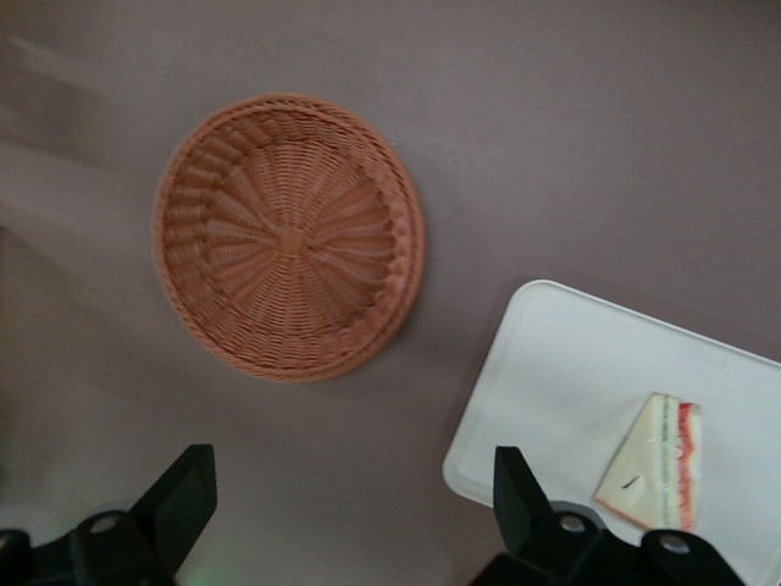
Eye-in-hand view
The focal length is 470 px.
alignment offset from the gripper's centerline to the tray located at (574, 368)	0.208 metres right, 0.079 metres down
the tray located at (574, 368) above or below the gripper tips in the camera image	above
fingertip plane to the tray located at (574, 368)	0.336 metres
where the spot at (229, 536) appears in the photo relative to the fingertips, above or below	below
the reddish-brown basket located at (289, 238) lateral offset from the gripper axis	0.101 metres left
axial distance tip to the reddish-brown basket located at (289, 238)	0.375 metres
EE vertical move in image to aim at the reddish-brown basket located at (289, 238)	up
